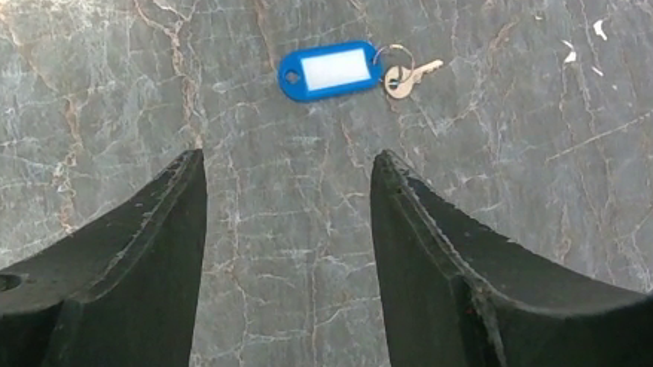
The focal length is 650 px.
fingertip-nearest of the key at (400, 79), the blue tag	blue tag
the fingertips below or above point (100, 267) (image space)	above
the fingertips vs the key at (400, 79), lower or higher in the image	lower
